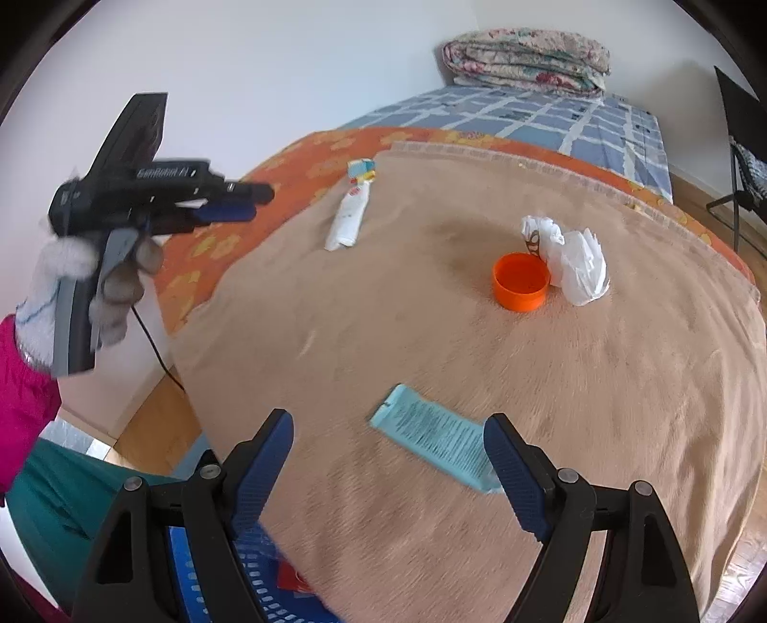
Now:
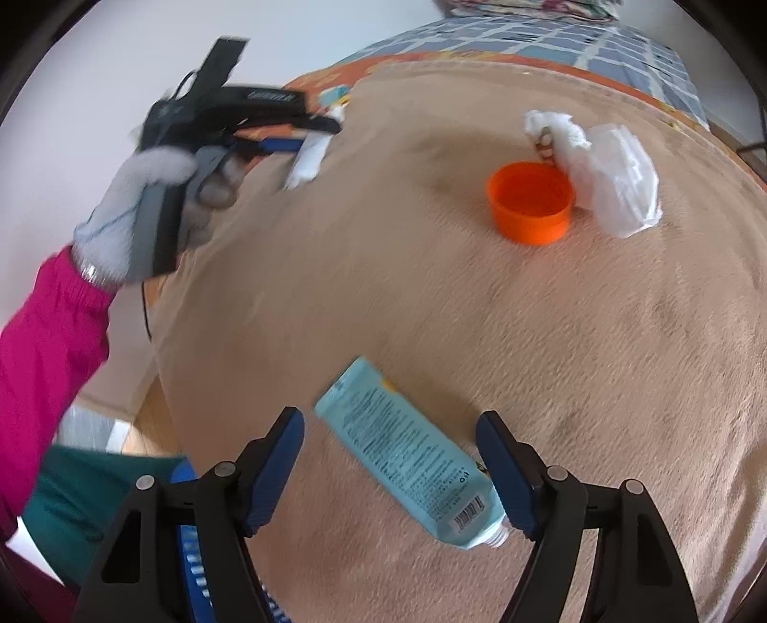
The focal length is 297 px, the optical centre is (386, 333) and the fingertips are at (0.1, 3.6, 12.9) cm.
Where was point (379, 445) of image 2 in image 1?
[428, 437]
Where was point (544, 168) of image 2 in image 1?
[531, 258]
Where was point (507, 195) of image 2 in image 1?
[504, 276]
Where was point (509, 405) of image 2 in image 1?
[507, 412]
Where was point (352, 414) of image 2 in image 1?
[402, 421]
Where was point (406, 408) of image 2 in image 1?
[443, 409]
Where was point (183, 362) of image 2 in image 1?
[224, 384]
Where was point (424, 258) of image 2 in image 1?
[447, 317]
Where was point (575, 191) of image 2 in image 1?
[551, 275]
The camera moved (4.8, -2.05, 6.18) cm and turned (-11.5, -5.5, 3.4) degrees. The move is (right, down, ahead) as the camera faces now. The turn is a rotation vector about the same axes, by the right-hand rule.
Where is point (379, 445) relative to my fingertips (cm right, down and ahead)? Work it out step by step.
In image 1: (428, 437)
Lens distortion: small
With the camera's turn undone = (428, 437) rotated by (11.5, 5.5, -3.4) degrees = (459, 372)
Shift in x = 459 − 379 = 80 px
Pixels from centre = 459 − 386 = 73 px
Depth = (focal length × move right − pixels from centre × move ahead) ÷ shift = (297 × 4.8 − 73 × 6.18) ÷ 80 = (1425.6 − 451.14) ÷ 80 = 974.46 ÷ 80 = 12.2 cm
Right of the camera ≈ -0.3 cm
Down from the camera ≈ 4.9 cm
Offset = (right, down, depth) − fingertips = (-0.3, 4.9, 12.2) − (0.1, 3.6, 12.9) = (-0.4, 1.3, -0.7) cm
Is that point where the fingertips would close? maybe
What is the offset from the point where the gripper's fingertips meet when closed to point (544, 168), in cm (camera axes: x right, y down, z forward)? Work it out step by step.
In image 1: (531, 258)
Lens distortion: too large to triangulate
Estimated depth ≈ 12.8 cm
Right of the camera ≈ 8.8 cm
Down from the camera ≈ -9.1 cm
Offset = (right, down, depth) − fingertips = (8.8, -9.1, 12.8) − (0.1, 3.6, 12.9) = (8.7, -12.7, -0.1) cm
Is that point where the fingertips would close? no
